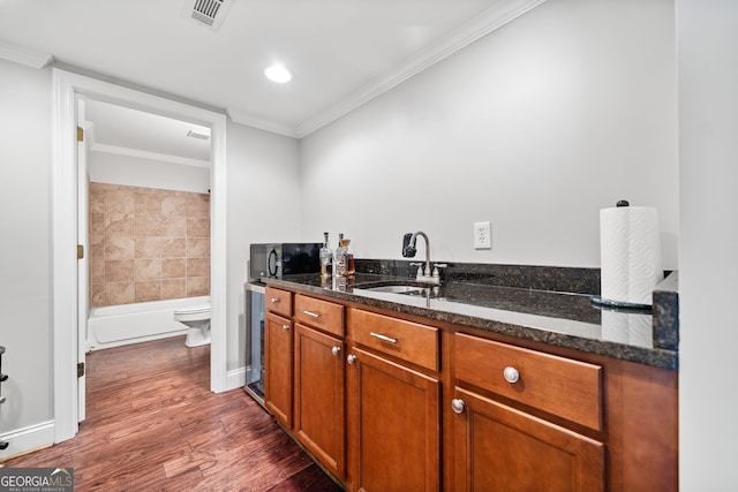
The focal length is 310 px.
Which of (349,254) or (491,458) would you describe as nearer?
(491,458)

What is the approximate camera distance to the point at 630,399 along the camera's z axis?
0.60 meters

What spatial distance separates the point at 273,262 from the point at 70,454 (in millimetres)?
1449

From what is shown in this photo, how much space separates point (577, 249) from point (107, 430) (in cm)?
270

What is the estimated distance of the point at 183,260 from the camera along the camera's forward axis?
424cm

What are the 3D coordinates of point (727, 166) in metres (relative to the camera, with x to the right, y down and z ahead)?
(0.61, -0.13, 0.53)

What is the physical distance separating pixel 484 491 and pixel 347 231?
1784 millimetres

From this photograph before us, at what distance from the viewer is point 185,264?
13.9 feet

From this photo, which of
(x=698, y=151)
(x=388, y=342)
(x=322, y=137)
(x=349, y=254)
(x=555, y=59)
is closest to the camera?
(x=698, y=151)

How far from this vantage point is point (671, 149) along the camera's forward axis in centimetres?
103

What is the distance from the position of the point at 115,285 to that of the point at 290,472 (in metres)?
3.52

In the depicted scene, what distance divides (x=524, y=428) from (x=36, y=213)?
2.52 metres

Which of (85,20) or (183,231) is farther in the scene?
(183,231)

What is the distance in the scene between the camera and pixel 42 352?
1.76 m

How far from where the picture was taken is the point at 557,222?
130 cm

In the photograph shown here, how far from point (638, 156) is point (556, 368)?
0.89m

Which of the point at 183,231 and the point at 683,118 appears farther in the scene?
the point at 183,231

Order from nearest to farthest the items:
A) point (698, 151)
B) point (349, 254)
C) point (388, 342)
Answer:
point (698, 151), point (388, 342), point (349, 254)

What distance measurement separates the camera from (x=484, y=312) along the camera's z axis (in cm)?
87

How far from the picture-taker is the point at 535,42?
4.43 feet

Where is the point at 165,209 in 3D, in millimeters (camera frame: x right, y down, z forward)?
(-2676, -485, 4105)

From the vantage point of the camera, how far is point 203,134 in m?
3.28

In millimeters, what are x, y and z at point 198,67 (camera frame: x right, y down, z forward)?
(-1037, -1090, 1904)
